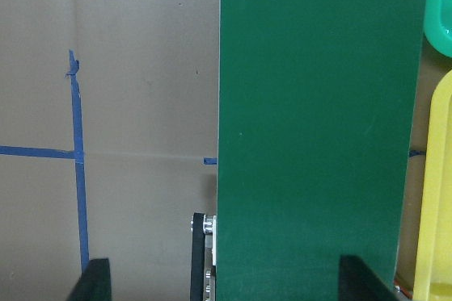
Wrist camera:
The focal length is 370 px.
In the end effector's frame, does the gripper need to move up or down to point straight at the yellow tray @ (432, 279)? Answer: Down.
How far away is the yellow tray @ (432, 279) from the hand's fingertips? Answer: Roughly 32.3 cm.
